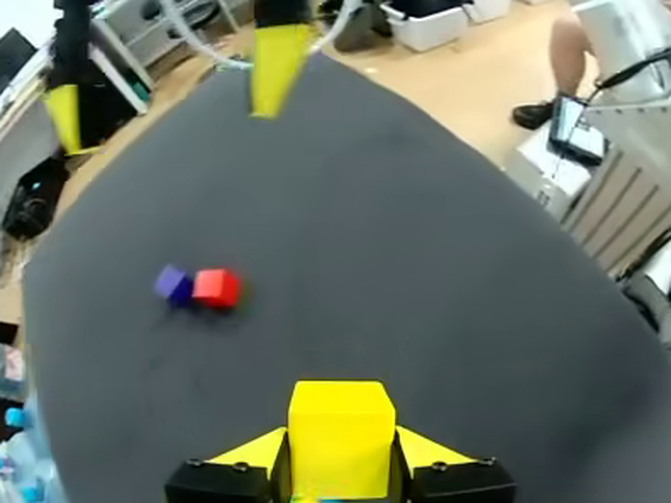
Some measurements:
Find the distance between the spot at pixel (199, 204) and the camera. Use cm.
About 42.9 cm.
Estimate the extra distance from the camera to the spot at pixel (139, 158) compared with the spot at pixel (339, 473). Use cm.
About 42.6 cm.
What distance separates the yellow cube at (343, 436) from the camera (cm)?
About 9.3 cm.
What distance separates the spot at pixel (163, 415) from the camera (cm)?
About 31.7 cm.
